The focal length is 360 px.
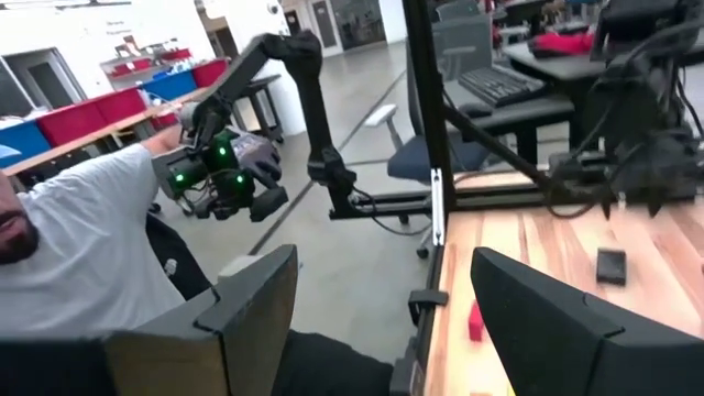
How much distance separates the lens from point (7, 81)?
12.399 ft

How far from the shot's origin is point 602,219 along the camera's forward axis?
636mm

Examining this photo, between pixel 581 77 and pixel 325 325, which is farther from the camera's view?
pixel 325 325

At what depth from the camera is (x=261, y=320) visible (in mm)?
76

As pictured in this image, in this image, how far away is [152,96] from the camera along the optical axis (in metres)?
3.186

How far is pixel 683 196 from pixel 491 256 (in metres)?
0.756

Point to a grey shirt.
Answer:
(89, 248)

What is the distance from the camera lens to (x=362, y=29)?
20.459 ft

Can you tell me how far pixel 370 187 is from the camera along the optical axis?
292.4cm

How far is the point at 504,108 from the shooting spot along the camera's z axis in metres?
1.085

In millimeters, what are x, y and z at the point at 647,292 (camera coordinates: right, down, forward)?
(405, 126, 485)

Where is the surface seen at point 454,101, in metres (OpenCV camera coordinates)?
(0.372, -0.360, 1.297)

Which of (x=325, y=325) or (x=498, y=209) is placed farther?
(x=325, y=325)

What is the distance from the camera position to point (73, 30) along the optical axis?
4.430 metres

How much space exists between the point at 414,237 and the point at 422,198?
1486 mm

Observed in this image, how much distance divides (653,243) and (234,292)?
27.47 inches

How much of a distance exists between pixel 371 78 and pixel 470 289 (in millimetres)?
5466

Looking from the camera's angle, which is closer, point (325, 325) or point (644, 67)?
point (644, 67)
